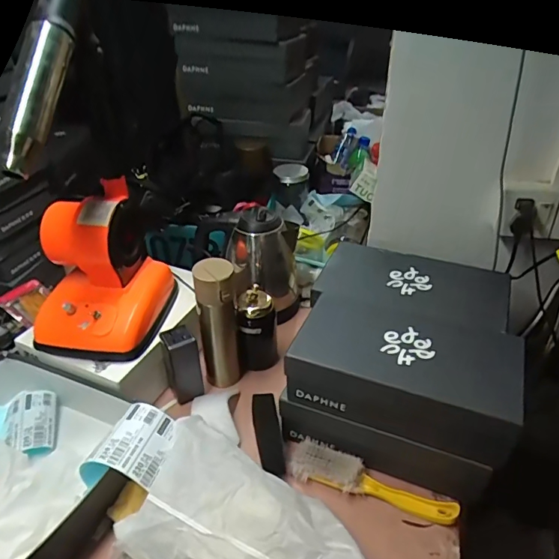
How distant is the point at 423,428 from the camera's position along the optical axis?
0.603m

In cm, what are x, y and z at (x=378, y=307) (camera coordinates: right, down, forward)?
(15.6, 4.4, 72.7)

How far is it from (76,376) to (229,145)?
0.647 metres

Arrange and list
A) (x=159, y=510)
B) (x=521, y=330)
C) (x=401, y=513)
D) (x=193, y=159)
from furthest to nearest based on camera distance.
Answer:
1. (x=193, y=159)
2. (x=521, y=330)
3. (x=401, y=513)
4. (x=159, y=510)

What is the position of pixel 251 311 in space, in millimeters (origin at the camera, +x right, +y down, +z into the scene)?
(-48, 54, 786)

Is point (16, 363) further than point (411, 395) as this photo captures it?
Yes

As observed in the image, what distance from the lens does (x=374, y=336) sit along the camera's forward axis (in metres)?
0.652

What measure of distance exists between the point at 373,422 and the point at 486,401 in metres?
0.153

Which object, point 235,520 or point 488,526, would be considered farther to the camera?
point 488,526

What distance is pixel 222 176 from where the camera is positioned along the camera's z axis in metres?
1.040

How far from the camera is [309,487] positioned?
66.8 centimetres

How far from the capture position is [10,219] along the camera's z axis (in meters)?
0.892

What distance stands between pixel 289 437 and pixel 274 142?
0.747 metres

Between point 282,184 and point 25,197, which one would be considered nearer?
point 25,197

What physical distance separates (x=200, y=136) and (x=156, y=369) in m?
0.587

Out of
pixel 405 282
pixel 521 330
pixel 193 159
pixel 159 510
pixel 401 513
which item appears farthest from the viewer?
pixel 193 159

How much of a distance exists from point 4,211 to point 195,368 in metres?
0.482

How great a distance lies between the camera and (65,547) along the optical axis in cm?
61.0

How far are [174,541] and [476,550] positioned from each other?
1046mm

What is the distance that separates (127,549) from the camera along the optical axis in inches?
21.90

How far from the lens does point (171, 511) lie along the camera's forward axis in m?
0.550

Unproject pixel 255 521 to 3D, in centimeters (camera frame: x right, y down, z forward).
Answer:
(-2.9, 28.8, 55.2)

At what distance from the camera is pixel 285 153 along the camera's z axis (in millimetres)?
1186
